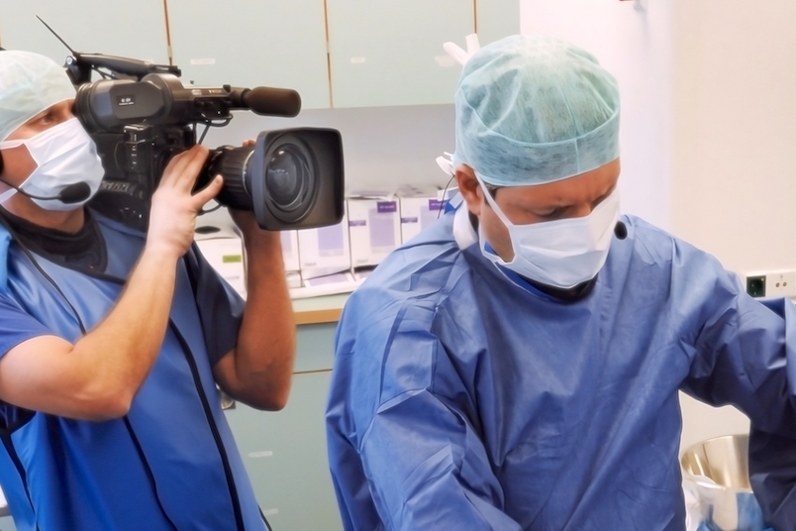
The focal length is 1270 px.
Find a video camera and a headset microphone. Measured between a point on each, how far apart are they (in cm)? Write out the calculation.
Video camera: pixel (168, 125), depth ≈ 177.9 cm
Headset microphone: pixel (61, 196), depth ≈ 181.0 cm
Gap in the image plane ≈ 18.7 cm
Depth gap = 181.0 − 177.9 = 3.1 cm
Straight-line distance = √(gap in the image plane² + depth gap²) = √(18.7² + 3.1²) = 19.0 cm
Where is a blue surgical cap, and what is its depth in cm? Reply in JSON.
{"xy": [536, 113], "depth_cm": 151.2}
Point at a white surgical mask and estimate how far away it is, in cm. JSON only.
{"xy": [558, 245], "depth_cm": 156.2}
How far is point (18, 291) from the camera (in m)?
1.740
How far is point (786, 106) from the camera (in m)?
2.581
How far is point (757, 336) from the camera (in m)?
1.603
